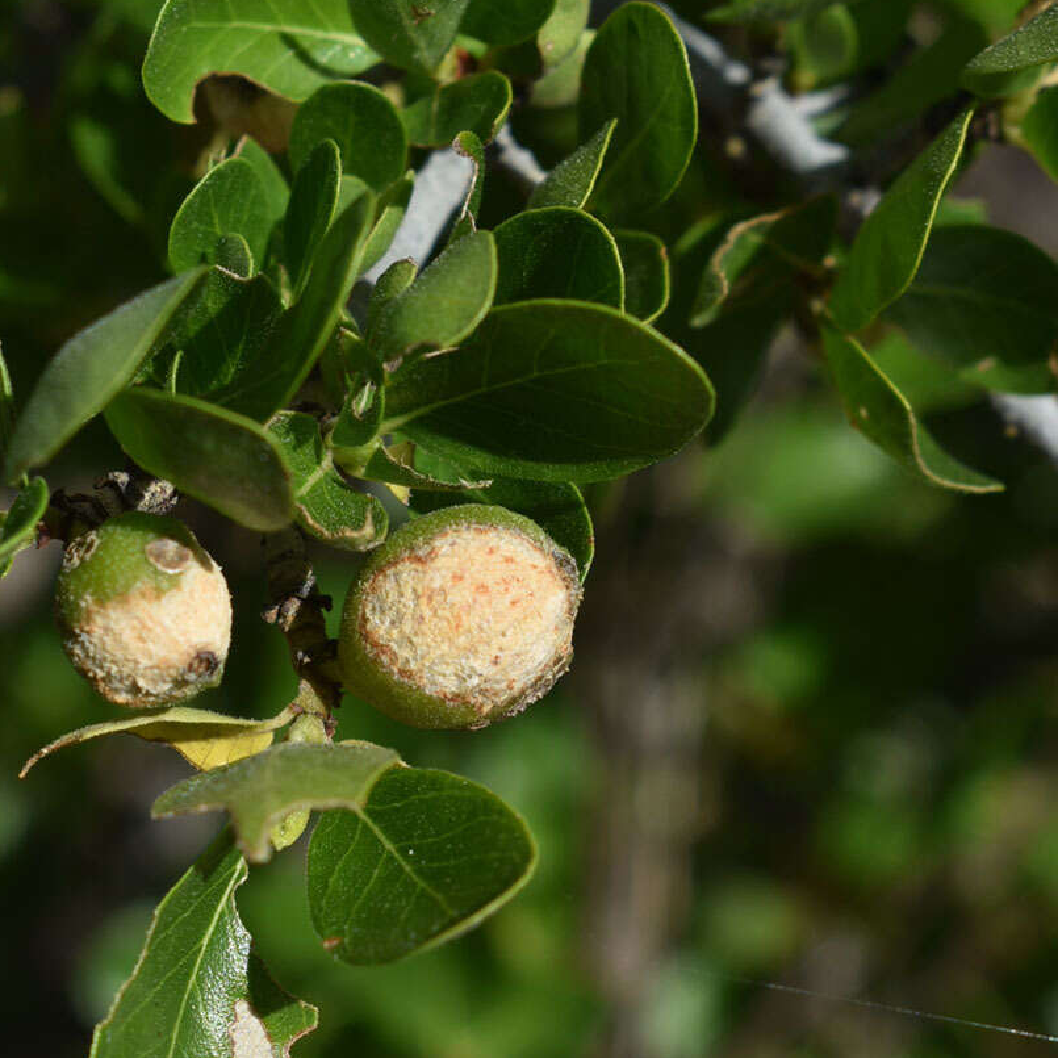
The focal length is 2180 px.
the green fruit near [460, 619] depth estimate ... 191 millimeters
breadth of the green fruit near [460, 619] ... 19 millimeters
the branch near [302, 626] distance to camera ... 209 millimeters
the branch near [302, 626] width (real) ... 4 millimeters
